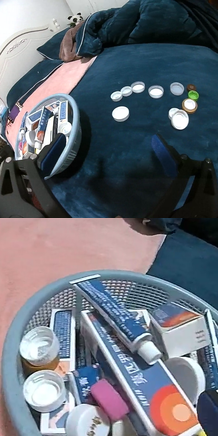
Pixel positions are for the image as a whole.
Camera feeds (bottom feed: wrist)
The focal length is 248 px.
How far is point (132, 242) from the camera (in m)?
0.57
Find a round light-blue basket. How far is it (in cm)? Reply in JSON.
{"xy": [14, 358], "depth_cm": 17.0}
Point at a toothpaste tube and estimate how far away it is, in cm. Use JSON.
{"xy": [113, 314], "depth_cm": 18.5}
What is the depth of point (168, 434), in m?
0.14
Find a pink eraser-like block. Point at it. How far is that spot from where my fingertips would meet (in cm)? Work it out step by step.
Where the fingertips would meet: pixel (96, 385), depth ≈ 13.1 cm
Pink eraser-like block: pixel (109, 405), depth ≈ 14.8 cm
Ahead = object depth - fingertip depth = 14.8 - 13.1 = 1.7 cm
Right of the fingertips ≈ 0.8 cm
Down from the fingertips ≈ 1.8 cm
Straight-line distance = sqrt(ahead^2 + right^2 + down^2) = sqrt(1.7^2 + 0.8^2 + 1.8^2) = 2.6 cm
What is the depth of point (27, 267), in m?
0.40
